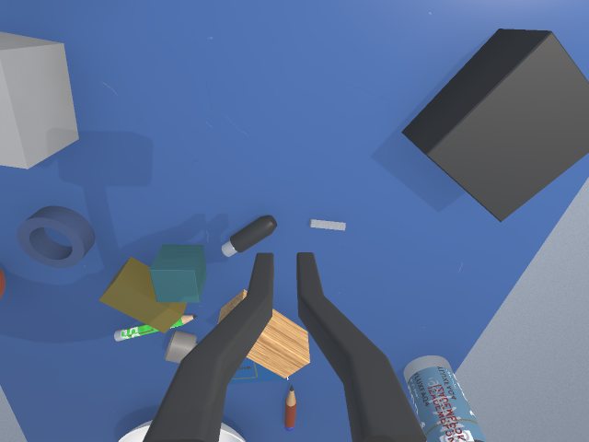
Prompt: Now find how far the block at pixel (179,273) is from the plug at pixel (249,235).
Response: 6.5 centimeters.

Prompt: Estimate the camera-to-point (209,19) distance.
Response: 20.8 centimeters.

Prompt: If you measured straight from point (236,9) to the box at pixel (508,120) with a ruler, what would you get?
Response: 17.8 centimeters.

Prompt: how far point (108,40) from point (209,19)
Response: 6.7 centimeters.

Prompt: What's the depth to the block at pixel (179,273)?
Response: 26.7 centimeters.

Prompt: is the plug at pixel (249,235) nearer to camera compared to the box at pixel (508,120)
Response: No.

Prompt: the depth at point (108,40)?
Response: 21.1 centimeters.

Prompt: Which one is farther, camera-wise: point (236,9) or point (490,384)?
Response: Point (490,384).

